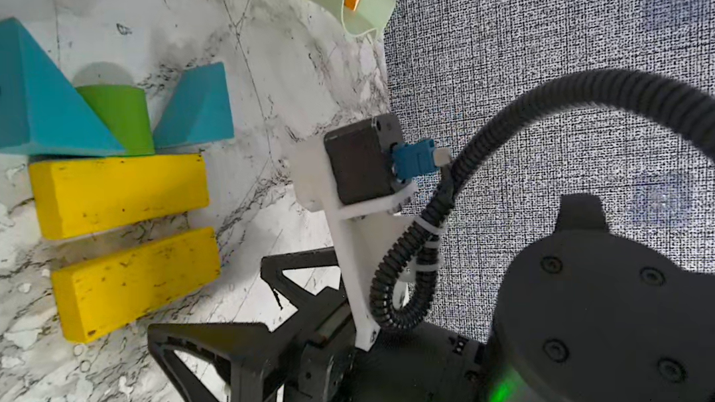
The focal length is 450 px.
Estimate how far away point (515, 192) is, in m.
0.62
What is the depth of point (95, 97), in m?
0.19
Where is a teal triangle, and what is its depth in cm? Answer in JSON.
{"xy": [36, 119], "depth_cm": 15.4}
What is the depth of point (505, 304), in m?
0.11
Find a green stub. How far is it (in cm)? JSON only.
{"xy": [116, 102], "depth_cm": 19.6}
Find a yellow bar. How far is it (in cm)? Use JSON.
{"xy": [94, 196], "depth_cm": 18.7}
